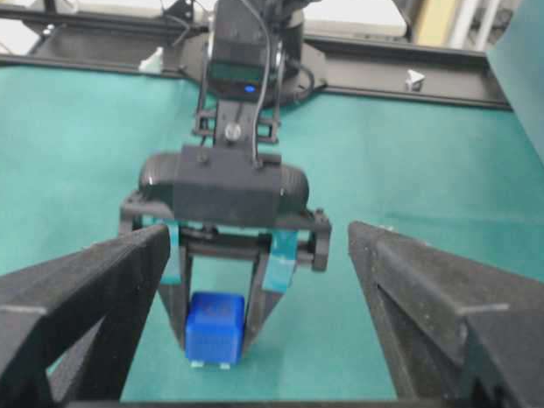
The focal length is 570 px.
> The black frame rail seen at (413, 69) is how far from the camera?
83.1 centimeters from the camera.
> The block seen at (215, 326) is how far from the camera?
35.4 centimeters from the camera.
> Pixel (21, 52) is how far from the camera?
75.3 centimeters from the camera.
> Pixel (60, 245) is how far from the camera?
48.0 centimeters from the camera.
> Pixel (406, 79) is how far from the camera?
80.4 centimeters from the camera.
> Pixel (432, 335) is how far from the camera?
10.1 centimeters from the camera.
